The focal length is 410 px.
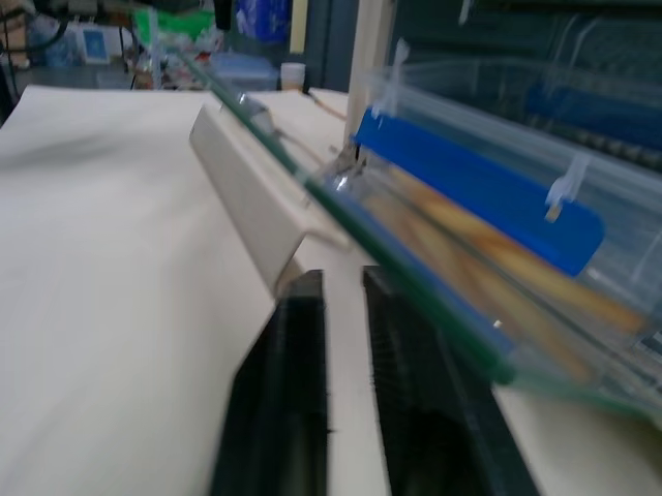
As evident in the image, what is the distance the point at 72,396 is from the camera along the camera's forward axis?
168 millimetres

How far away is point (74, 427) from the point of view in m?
0.16

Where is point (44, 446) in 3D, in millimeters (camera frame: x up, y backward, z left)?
(-74, -149, 103)

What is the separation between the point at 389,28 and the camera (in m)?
0.28

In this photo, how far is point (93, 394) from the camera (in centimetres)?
16.9

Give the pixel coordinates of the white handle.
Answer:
(248,196)

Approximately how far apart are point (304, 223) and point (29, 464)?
133mm

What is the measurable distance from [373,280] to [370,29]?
0.811 feet

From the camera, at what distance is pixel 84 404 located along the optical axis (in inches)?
6.50

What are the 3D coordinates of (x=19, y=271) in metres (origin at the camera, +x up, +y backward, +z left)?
(-0.015, -0.240, 0.181)

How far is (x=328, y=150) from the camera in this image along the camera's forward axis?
46.1 cm

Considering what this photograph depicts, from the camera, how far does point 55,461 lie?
144mm

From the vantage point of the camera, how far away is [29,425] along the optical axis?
0.511ft

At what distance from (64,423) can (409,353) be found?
0.508ft

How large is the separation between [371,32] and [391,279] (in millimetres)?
246
